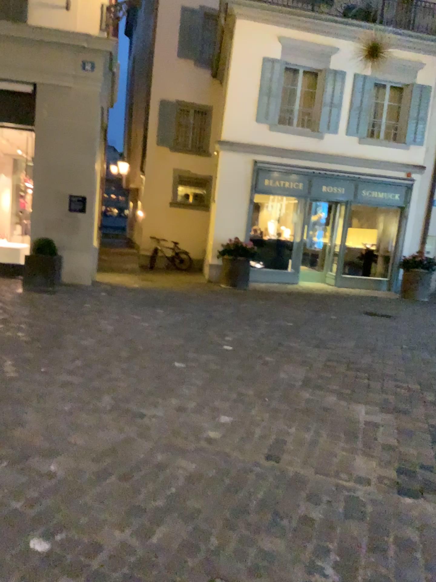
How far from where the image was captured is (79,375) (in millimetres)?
3758

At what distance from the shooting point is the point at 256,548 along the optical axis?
6.37 feet

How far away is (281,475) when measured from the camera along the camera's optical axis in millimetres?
2547

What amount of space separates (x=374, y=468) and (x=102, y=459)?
1.51 metres

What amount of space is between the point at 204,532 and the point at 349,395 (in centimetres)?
218

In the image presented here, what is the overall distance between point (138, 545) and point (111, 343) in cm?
294

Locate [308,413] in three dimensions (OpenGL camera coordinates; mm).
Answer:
(652, -917, -3426)

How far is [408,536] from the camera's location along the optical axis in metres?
2.12

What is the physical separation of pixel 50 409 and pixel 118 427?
0.50 m

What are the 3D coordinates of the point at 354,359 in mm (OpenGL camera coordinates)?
(1401, -761, -4926)

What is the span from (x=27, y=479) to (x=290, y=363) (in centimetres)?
283

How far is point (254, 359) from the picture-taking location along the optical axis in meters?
4.59

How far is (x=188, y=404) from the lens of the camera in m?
3.39

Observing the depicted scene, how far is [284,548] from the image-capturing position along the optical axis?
196cm

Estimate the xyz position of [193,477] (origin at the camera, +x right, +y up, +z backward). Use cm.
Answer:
(-12, -97, -243)

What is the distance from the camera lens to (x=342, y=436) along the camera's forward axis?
3.10m

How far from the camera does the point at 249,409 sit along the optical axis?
11.2 feet
